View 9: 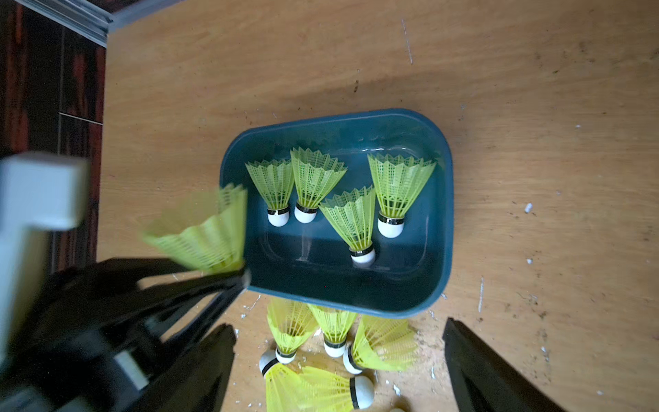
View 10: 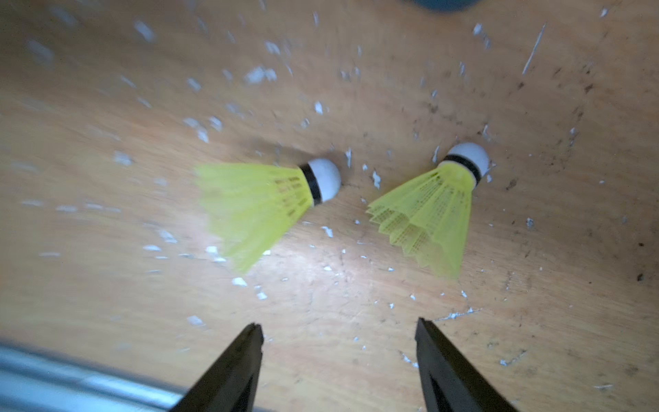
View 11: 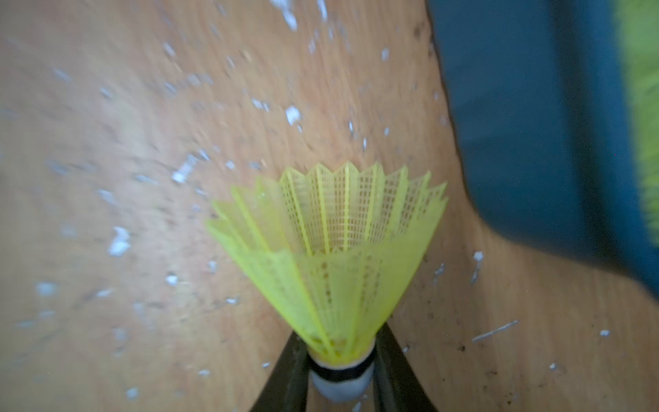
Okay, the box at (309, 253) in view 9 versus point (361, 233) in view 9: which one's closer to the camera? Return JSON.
{"result": "point (361, 233) in view 9"}
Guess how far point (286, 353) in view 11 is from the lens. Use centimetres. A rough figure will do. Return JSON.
{"result_cm": 8}
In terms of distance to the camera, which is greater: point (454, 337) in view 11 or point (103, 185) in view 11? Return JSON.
{"result": "point (454, 337) in view 11"}
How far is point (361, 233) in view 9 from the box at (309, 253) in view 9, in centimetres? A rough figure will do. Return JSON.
{"result_cm": 9}
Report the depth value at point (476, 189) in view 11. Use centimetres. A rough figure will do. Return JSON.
{"result_cm": 11}
